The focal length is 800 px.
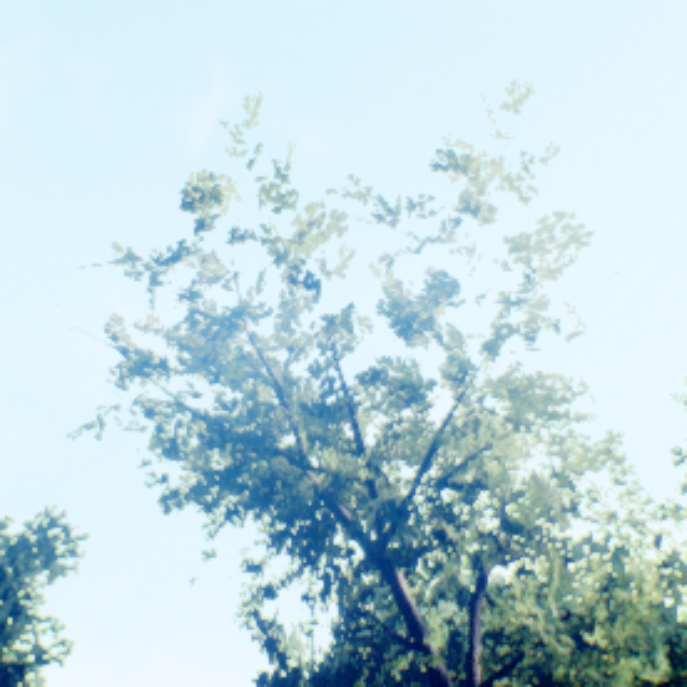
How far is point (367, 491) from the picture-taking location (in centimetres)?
2317

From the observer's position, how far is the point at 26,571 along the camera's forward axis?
1823 inches

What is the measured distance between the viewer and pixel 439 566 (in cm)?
2535

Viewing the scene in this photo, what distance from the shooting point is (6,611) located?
145 ft

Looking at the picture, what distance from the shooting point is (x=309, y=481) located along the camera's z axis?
73.9 feet

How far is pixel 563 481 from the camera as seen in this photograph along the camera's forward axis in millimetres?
24070
